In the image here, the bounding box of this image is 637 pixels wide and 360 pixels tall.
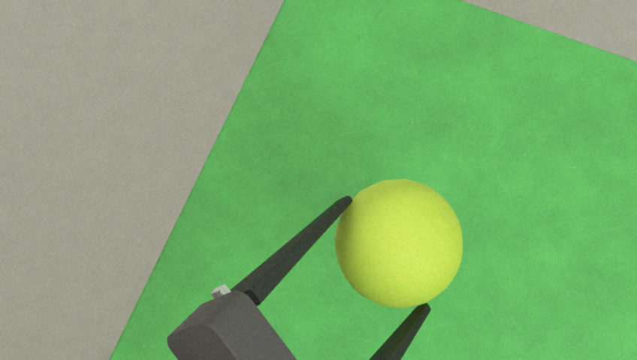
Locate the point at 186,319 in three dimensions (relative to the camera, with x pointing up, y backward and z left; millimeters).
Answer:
(-75, -581, 71)

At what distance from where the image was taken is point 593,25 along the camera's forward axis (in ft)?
5.99

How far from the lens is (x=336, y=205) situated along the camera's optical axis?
0.65 m

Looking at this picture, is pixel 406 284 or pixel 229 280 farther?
pixel 229 280

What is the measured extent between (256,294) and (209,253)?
0.759 feet

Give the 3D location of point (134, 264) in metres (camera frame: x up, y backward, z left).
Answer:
(-0.131, -1.672, 0.285)

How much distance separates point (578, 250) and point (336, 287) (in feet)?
0.60

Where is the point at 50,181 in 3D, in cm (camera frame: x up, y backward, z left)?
(-0.3, -172.2, 42.8)

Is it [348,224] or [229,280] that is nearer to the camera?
[348,224]

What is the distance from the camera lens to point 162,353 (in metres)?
0.77

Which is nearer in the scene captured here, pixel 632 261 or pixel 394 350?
pixel 394 350

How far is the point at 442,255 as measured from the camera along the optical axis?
641 mm

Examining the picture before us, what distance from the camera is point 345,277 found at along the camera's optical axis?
2.174ft

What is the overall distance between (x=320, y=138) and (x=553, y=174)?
18.1cm

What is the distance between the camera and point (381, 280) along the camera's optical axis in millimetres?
639

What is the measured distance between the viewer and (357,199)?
25.95 inches

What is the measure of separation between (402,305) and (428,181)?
0.18 m

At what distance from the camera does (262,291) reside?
0.58m

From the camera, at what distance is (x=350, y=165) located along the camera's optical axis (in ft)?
2.71

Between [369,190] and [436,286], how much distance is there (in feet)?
0.23

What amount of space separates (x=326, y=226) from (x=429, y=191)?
0.233 ft
